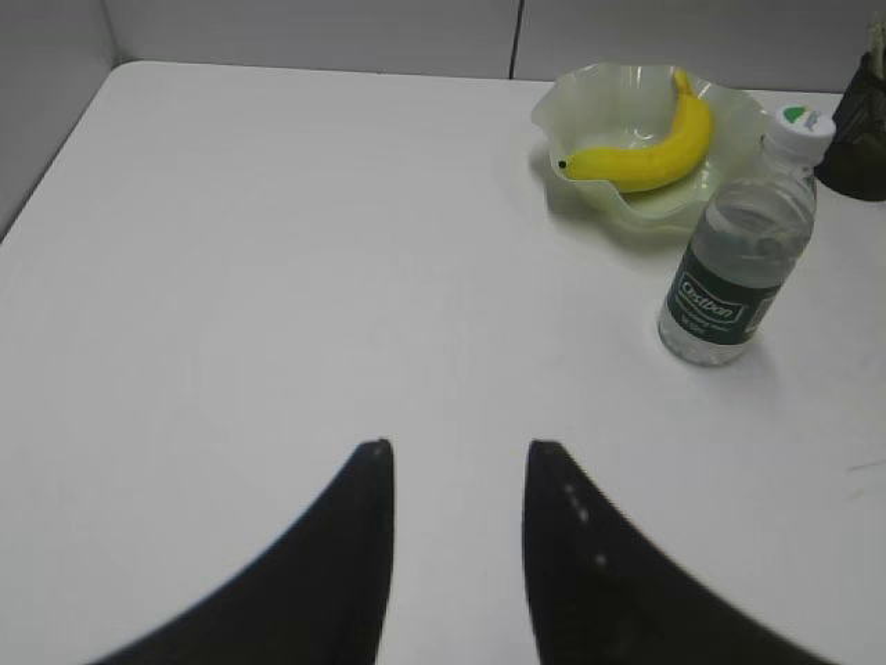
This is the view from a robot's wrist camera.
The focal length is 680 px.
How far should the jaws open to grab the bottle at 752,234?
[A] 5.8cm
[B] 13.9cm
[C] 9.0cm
[A]
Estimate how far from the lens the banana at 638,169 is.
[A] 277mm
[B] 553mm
[B]
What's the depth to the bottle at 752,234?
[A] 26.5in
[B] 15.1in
[B]
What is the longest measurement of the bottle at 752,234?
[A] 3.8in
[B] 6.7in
[B]
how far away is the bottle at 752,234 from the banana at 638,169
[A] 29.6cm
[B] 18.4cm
[B]
